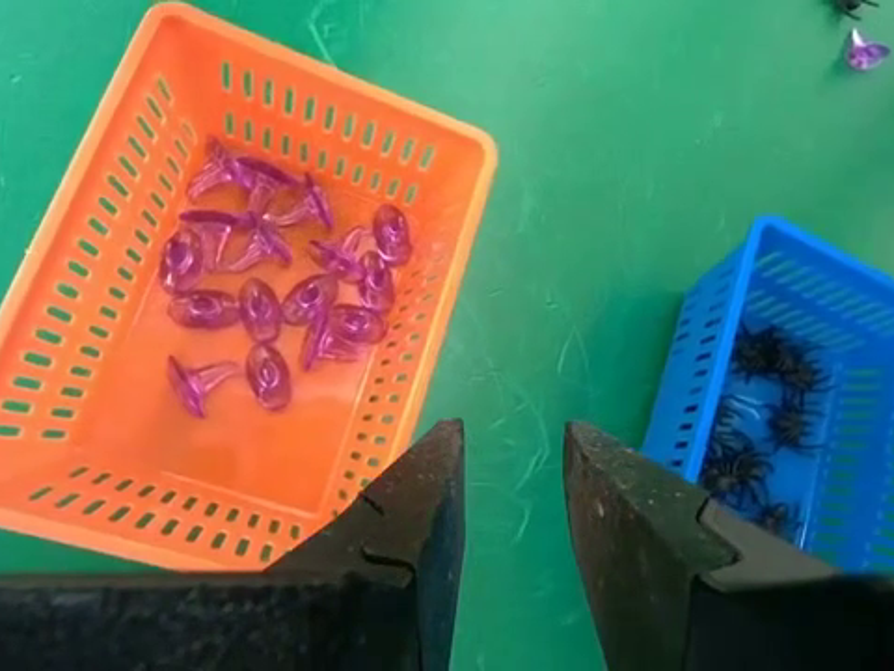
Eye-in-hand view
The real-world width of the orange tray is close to 11.3 centimetres.
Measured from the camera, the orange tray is 19.8 centimetres away.
